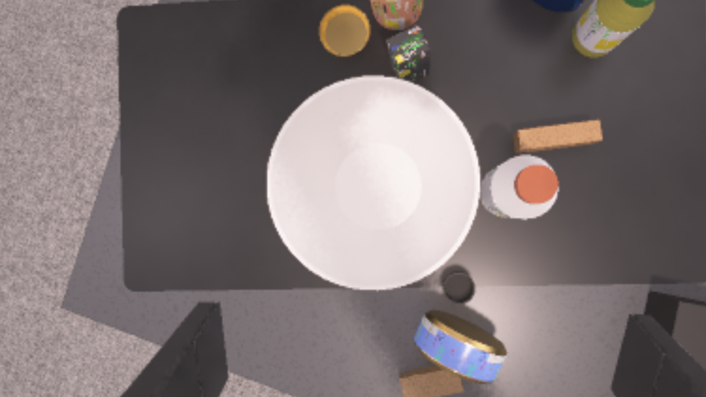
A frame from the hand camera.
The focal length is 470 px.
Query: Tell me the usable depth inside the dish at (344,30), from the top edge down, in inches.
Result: 0.3 inches
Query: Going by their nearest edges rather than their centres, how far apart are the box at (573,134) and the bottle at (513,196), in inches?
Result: 0.5 inches
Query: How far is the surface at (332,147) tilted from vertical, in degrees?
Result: 44 degrees
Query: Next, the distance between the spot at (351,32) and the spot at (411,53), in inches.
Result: 4.4 inches
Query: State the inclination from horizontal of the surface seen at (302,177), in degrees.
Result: 49 degrees
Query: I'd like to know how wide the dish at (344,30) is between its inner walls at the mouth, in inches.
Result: 2.0 inches
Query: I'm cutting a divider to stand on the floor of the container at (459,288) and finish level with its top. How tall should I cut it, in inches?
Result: 0.6 inches
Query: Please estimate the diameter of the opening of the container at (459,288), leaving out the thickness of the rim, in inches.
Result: 1.1 inches
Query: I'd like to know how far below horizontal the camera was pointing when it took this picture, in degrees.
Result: 81 degrees
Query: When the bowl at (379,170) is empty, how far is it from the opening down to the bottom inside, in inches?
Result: 2.4 inches
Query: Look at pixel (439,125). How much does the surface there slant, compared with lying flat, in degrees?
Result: 54 degrees
